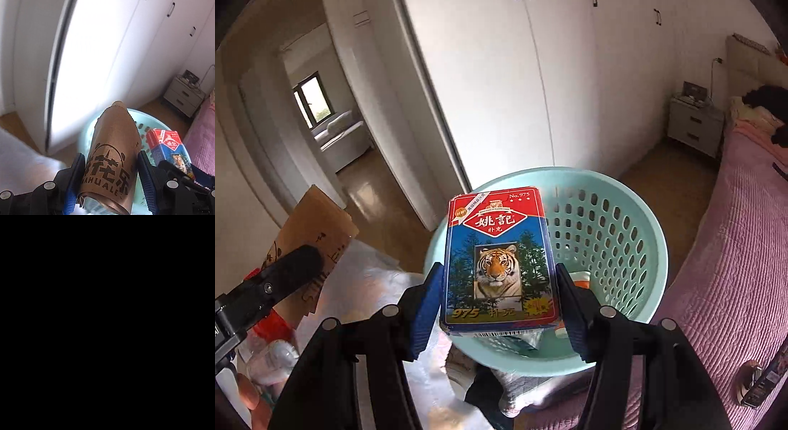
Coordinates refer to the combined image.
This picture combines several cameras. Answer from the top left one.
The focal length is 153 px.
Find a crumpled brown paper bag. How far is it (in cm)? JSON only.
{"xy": [112, 157], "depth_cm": 9.9}
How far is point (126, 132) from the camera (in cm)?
11.9
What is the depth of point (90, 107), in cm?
91.6
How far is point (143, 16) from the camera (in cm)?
67.4
